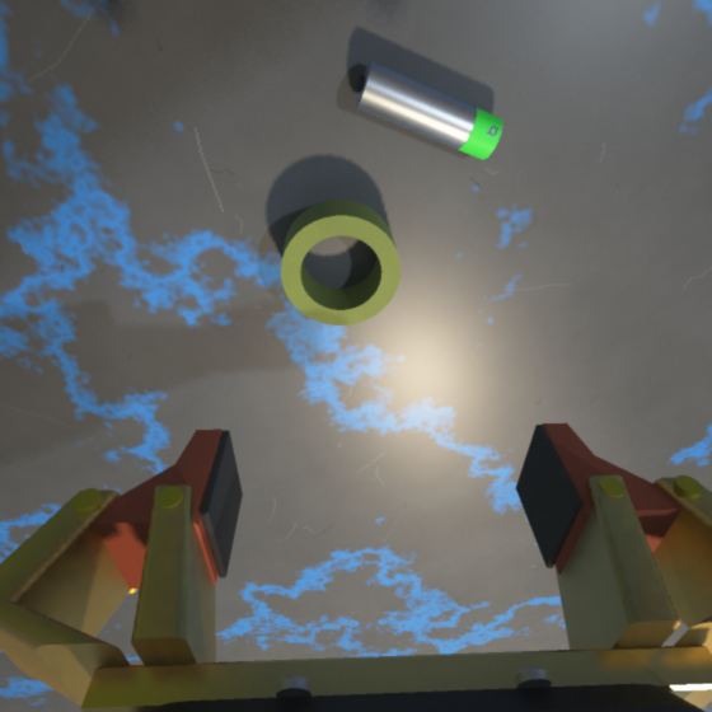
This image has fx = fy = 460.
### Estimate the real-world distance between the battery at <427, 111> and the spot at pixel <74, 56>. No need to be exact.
roughly 5 in

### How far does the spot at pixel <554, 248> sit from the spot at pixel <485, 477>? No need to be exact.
The distance is about 6 in.

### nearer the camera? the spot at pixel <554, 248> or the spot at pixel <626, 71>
The spot at pixel <626, 71>, by the look of it.

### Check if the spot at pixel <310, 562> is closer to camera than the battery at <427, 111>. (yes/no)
No

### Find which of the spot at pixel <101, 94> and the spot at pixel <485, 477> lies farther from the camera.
That would be the spot at pixel <485, 477>.

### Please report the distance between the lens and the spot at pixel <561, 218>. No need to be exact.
Depth: 8 in.

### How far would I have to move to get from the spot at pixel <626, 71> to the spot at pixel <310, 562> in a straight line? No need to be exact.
Straight line: 13 in.

